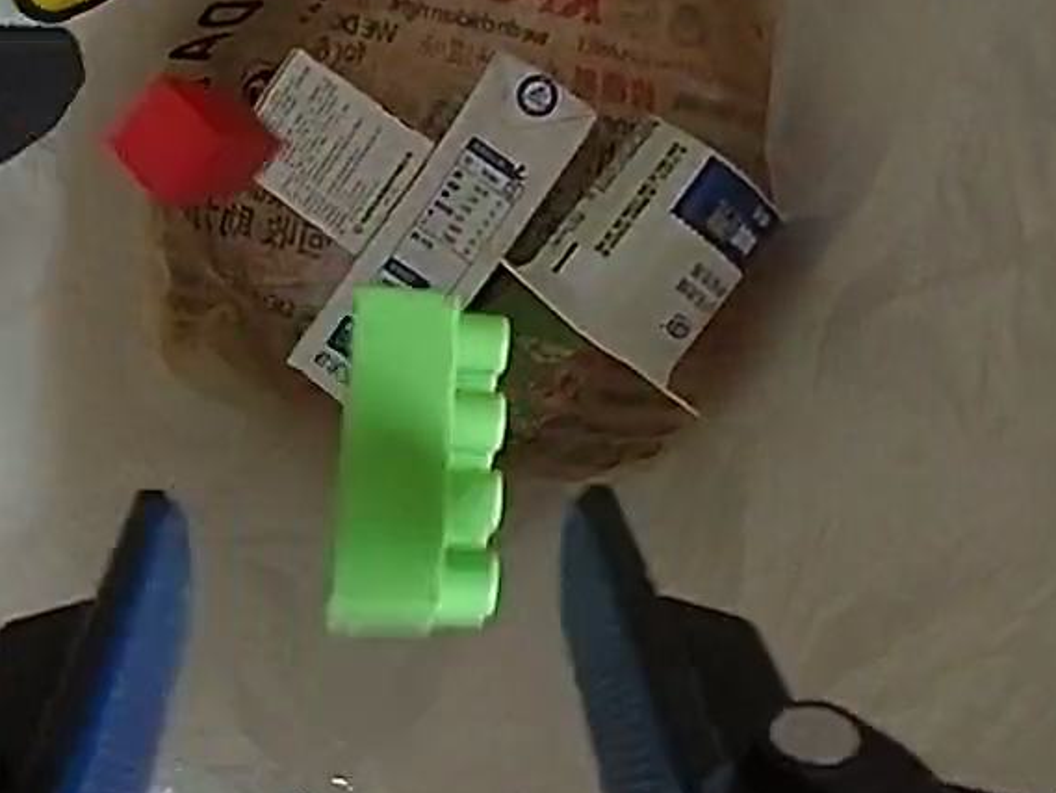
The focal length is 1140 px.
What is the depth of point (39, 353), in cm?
28.6
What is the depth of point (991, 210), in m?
0.15
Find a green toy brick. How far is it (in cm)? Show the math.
Position in the image: (422, 463)
Edges: (411, 635), (426, 288)
Size in the image = sqrt((426 - 411)^2 + (635 - 288)^2) = 347 px
Actual size: about 4.3 cm
Distance from the camera = focal length * actual size / size in the image = 1140 * 4.3 / 347 = 14.1 cm
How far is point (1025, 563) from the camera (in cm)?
12.3
